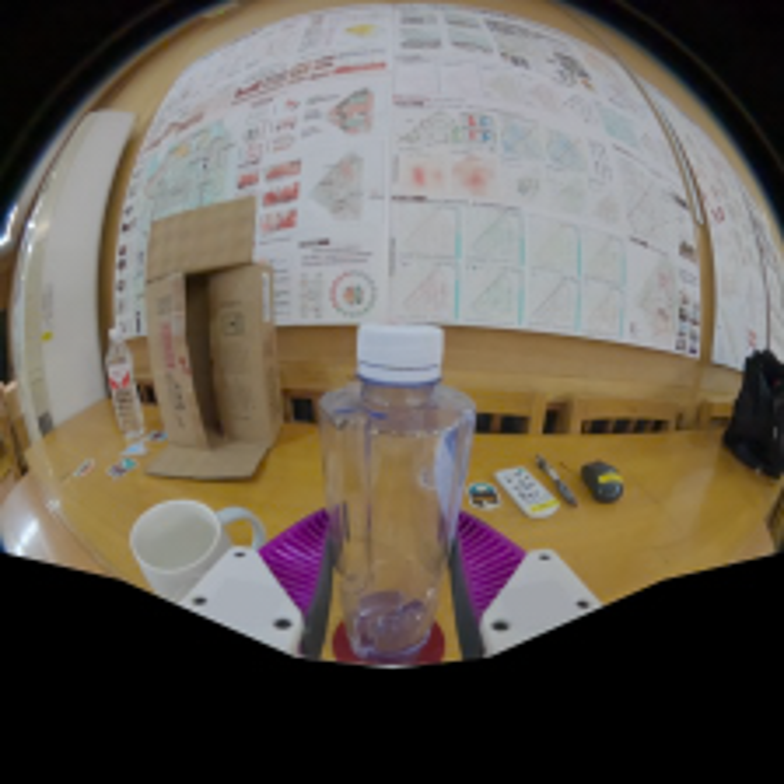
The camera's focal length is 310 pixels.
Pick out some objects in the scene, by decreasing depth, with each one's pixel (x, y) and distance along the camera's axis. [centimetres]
cardboard box: [211, 330]; 43.3 cm
sticker: [484, 495]; 37.9 cm
white remote control: [526, 491]; 37.2 cm
white mug: [173, 547]; 17.3 cm

